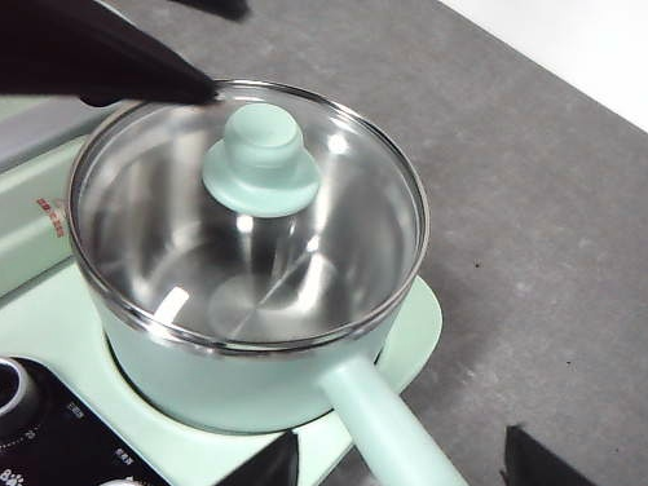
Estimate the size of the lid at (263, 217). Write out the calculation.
Actual size ≈ 15.4 cm
Edges: (69, 217), (427, 217)
Size in the image = 427 - 69 = 358 px
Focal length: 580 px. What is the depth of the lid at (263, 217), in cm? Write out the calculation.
Depth = focal length · actual size / size in the image = 580 · 15.4 / 358 = 24.9 cm
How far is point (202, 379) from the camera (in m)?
0.247
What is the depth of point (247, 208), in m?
0.242
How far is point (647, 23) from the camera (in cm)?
57.2
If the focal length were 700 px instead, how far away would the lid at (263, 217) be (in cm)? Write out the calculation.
Depth = focal length · actual size / size in the image = 700 · 15.4 / 358 = 30.1 cm
